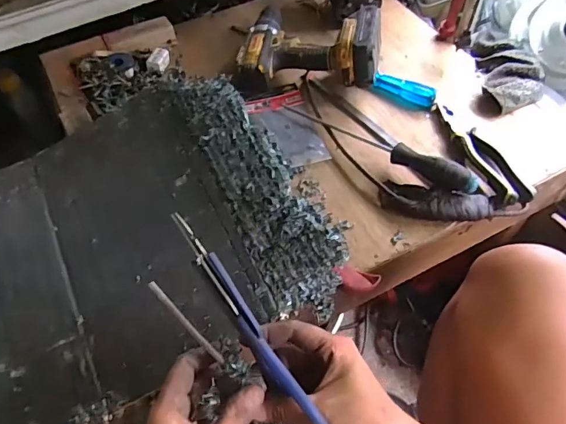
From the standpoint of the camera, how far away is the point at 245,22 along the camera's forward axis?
82.8 cm

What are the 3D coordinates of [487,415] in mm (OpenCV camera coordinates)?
(187, 186, 415)

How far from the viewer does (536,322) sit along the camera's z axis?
40.3 cm

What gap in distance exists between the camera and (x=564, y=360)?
0.393m

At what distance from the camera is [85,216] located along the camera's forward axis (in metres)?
0.546

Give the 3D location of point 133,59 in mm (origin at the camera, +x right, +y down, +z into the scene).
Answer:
(-251, -258, 745)

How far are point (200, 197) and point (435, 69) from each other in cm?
46.2

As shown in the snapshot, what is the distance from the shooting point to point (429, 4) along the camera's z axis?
0.833m

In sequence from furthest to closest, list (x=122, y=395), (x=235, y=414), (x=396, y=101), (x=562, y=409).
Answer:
1. (x=396, y=101)
2. (x=122, y=395)
3. (x=562, y=409)
4. (x=235, y=414)

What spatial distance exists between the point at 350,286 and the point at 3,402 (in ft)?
1.264

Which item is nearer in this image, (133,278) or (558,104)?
(133,278)

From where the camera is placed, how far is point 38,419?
17.63 inches

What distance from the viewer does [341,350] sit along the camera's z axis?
1.104 feet

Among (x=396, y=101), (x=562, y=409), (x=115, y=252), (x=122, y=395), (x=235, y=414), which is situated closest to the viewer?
(x=235, y=414)

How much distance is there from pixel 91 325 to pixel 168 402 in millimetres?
227

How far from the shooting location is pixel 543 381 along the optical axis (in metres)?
0.393

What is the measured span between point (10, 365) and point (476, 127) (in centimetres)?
65.5

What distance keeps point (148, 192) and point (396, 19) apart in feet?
1.842

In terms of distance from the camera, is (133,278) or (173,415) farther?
(133,278)

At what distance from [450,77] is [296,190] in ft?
1.111

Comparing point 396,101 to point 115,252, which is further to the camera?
point 396,101

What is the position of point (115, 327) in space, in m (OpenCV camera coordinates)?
(-0.186, 0.128, 0.488)

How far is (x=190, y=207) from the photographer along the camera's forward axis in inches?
20.10
